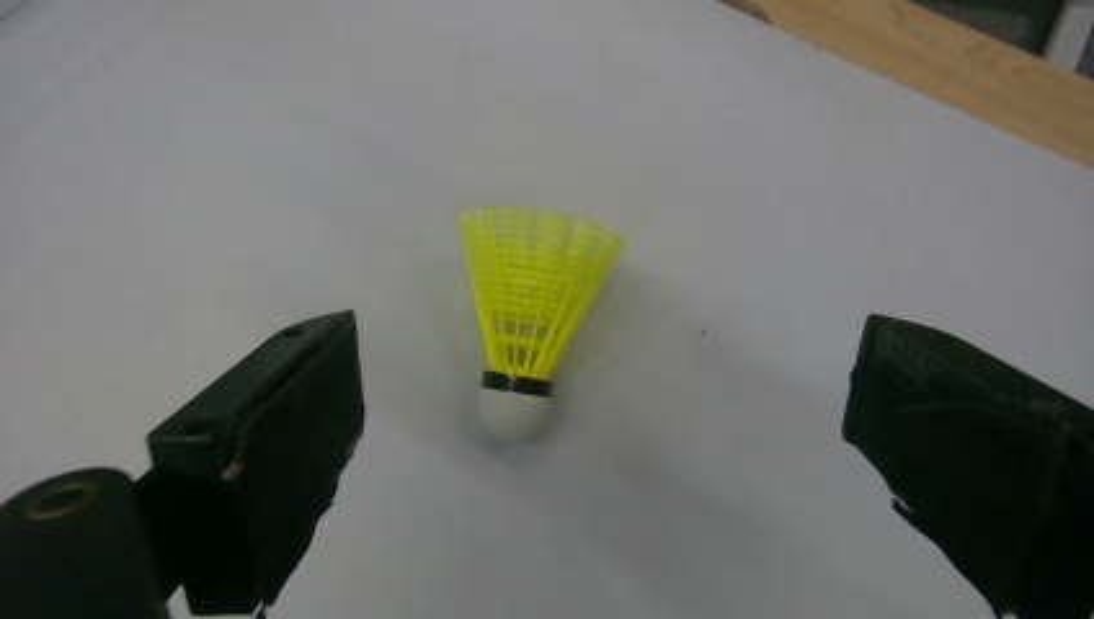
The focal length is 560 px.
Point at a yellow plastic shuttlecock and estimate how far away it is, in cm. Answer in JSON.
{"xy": [540, 254], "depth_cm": 19.3}
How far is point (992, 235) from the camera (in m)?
0.272
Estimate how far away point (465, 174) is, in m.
0.262
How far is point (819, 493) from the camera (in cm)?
22.0
